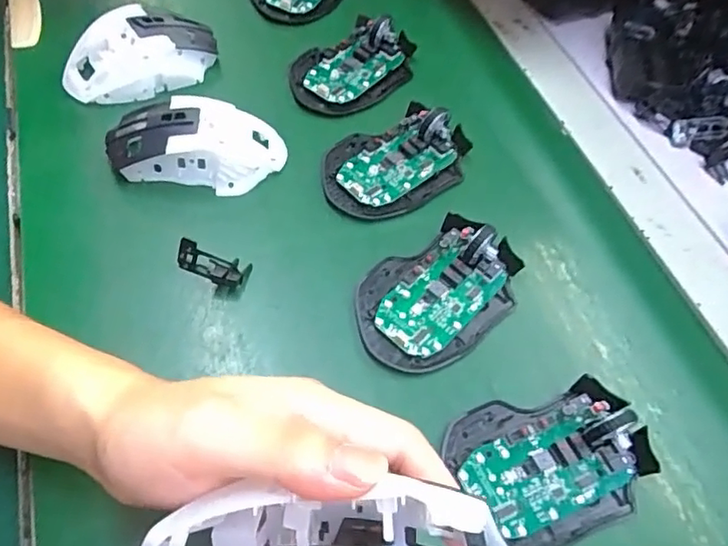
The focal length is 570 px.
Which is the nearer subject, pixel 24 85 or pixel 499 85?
pixel 24 85

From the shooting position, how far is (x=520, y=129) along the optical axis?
0.45m

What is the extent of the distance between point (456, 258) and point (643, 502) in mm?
161

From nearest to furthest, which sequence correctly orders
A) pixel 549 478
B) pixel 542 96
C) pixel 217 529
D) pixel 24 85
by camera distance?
pixel 217 529 < pixel 549 478 < pixel 24 85 < pixel 542 96

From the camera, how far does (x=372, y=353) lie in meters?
0.33

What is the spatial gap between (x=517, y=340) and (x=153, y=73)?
1.011ft

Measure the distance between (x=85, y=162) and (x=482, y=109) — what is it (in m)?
0.30

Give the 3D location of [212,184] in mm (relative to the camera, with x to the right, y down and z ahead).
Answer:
(-102, -60, 377)

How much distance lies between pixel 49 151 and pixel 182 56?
0.390ft

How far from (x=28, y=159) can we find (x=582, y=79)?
17.34 inches

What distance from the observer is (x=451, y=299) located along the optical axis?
347mm

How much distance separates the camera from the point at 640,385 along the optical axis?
340 millimetres

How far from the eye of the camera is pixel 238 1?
50.4 centimetres

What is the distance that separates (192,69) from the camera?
42.7 centimetres

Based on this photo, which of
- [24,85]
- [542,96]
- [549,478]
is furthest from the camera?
[542,96]

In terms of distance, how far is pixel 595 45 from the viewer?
517 millimetres

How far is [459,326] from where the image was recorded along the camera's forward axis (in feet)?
1.11

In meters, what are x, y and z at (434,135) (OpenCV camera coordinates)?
(0.050, -0.098, 0.412)

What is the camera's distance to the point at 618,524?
0.30 metres

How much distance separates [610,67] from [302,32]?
0.855 ft

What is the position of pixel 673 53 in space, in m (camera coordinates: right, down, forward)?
(0.263, -0.188, 0.512)

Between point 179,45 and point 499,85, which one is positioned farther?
point 499,85

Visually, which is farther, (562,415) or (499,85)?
(499,85)
